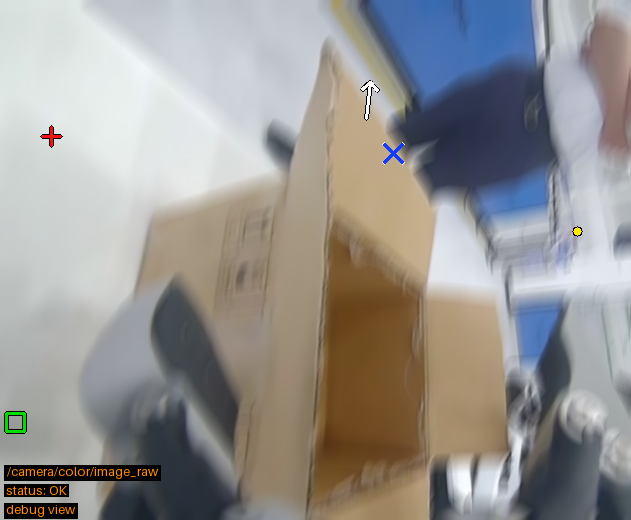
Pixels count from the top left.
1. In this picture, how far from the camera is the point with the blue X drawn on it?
40.9 centimeters
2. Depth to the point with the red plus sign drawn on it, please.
31.9 centimeters
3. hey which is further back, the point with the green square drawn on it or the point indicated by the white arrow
the point indicated by the white arrow
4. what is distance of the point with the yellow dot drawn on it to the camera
480.3 centimeters
